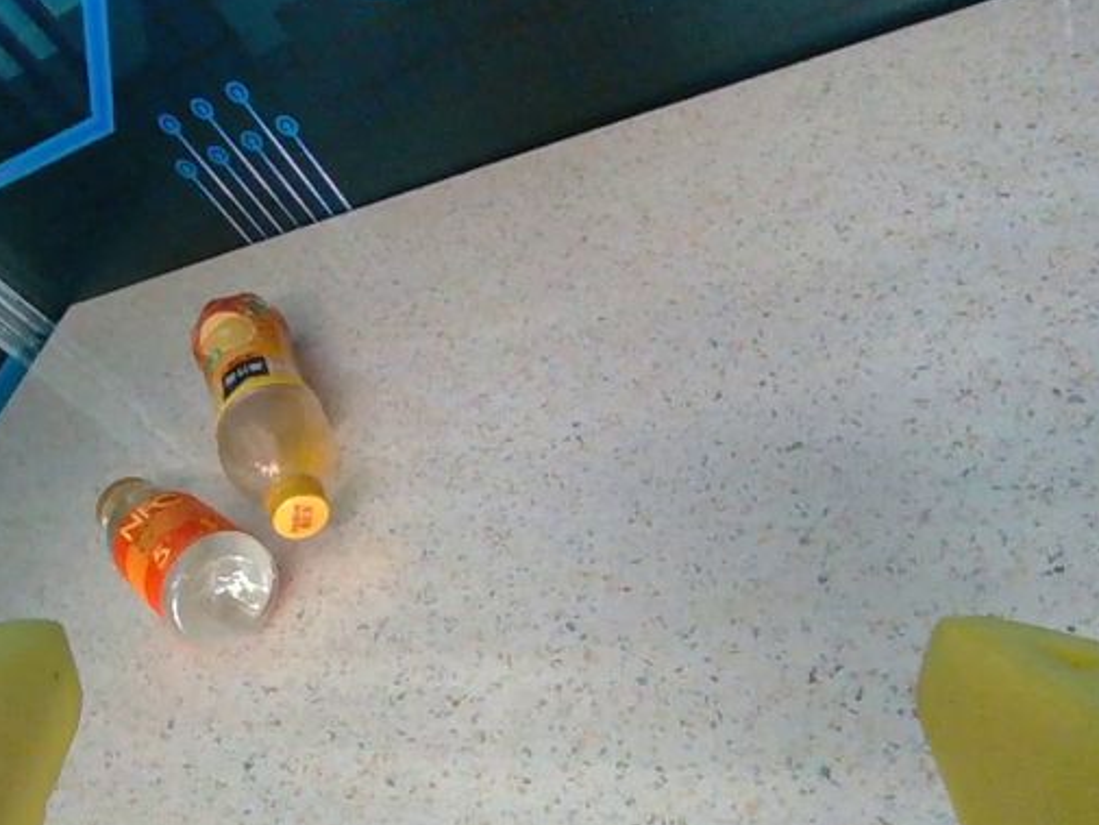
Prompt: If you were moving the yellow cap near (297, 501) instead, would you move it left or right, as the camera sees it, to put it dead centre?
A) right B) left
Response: A

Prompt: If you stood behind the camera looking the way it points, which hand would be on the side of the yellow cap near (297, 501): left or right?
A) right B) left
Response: B

